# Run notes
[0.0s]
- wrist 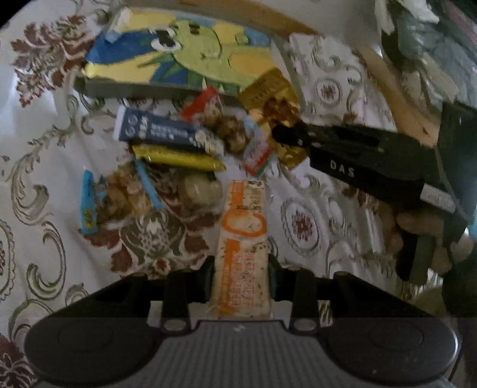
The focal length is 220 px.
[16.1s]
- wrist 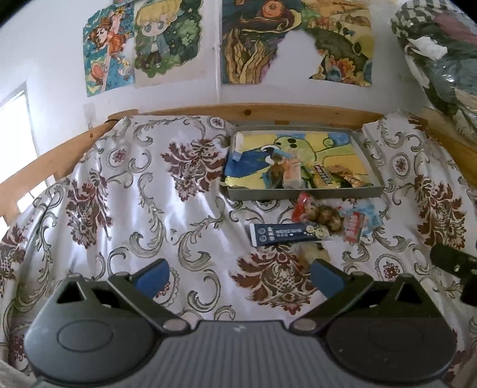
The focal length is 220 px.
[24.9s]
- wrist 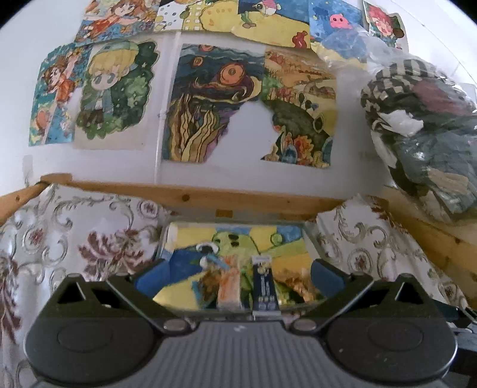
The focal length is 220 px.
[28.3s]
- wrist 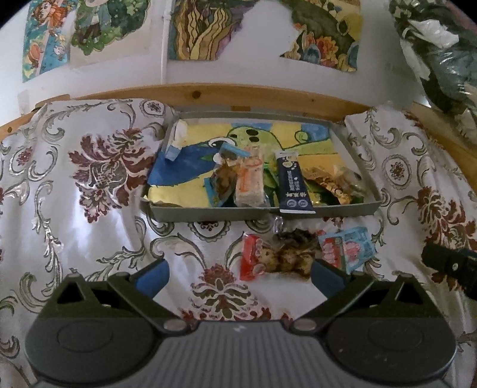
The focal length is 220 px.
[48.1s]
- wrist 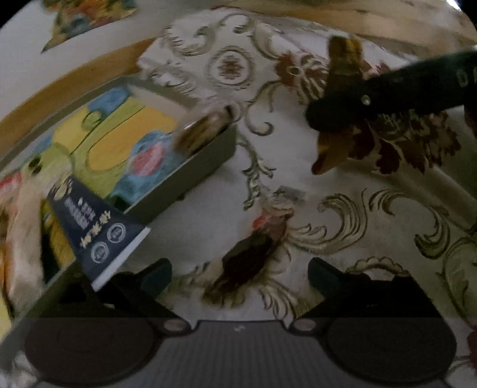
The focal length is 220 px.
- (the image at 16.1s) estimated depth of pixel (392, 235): 37.3 cm
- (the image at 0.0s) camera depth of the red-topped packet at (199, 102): 26.6 cm
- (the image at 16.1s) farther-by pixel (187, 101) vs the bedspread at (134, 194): 27.8 cm
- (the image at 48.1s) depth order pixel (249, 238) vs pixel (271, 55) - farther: pixel (271, 55)
